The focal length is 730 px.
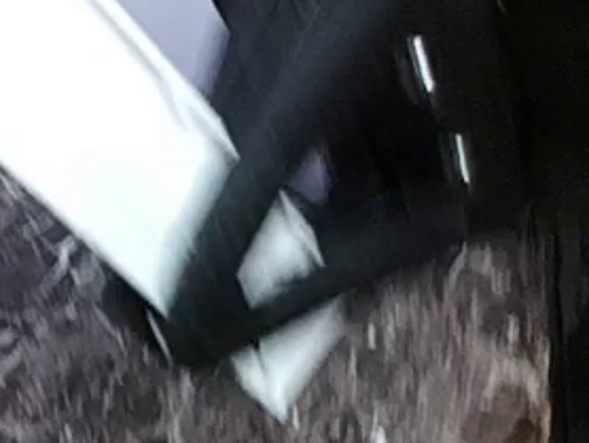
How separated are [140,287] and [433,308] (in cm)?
44.3

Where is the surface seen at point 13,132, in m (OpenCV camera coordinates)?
(-0.036, -0.012, 0.090)

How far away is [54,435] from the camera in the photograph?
0.410 m

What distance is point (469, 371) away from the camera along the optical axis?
477 millimetres

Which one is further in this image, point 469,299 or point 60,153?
point 469,299

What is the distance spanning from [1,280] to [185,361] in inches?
18.64

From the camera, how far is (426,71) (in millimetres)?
118

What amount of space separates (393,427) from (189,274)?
35.3 centimetres

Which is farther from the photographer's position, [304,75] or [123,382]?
[123,382]

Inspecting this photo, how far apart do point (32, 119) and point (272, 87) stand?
0.127ft

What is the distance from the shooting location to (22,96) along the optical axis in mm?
90

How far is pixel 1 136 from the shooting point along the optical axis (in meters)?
0.089

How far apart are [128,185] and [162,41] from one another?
60.0 cm

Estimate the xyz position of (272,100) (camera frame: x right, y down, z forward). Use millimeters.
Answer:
(-3, -19, 112)

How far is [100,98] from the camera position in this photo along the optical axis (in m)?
0.099

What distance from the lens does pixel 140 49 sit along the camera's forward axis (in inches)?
4.04

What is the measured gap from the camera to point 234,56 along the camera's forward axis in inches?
4.84

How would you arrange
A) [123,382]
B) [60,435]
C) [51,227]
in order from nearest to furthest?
[60,435] < [123,382] < [51,227]

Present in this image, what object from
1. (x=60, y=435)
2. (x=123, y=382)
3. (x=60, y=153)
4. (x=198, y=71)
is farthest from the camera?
(x=198, y=71)

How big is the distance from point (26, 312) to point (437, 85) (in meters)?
0.451

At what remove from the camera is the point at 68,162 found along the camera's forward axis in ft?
0.317

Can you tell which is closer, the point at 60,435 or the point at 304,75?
the point at 304,75

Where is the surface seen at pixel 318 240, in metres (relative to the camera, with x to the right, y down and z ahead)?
(0.004, 0.003, 0.130)
